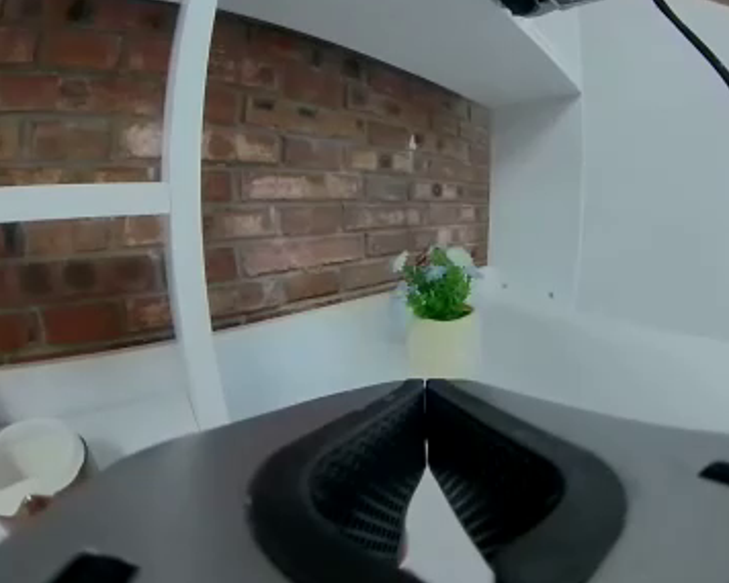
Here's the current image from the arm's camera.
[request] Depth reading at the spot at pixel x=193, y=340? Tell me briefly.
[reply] 16.8 cm, roughly.
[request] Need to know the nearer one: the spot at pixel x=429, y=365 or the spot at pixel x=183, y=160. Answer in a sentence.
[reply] The spot at pixel x=183, y=160 is in front.
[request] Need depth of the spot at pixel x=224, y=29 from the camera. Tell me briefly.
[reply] 35.6 cm from the camera.
